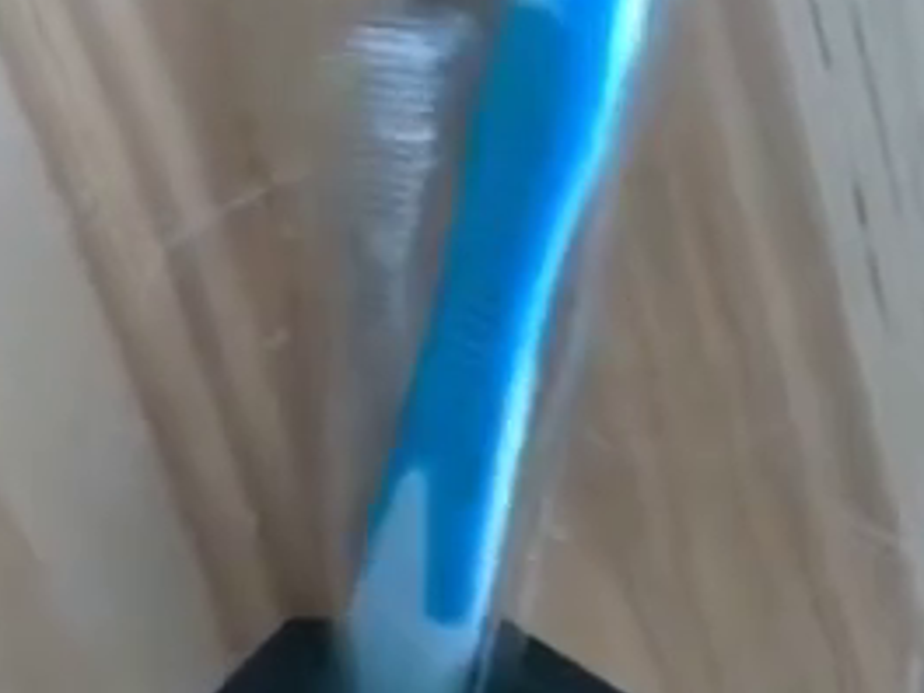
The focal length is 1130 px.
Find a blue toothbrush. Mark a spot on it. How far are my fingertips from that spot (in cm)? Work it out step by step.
Where the fingertips would meet: pixel (413, 653), depth ≈ 10.9 cm
Blue toothbrush: pixel (575, 19), depth ≈ 7.9 cm
Forward = object depth − fingertip depth = 7.9 − 10.9 = -3.0 cm
Right of the fingertips ≈ 0.8 cm
Down from the fingertips ≈ -4.9 cm
Straight-line distance = √(forward² + right² + down²) = √((-3.0)² + 0.8² + (-4.9)²) = 5.8 cm
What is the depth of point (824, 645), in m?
0.100
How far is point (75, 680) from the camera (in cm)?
10.3
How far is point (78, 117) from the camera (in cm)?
8.7
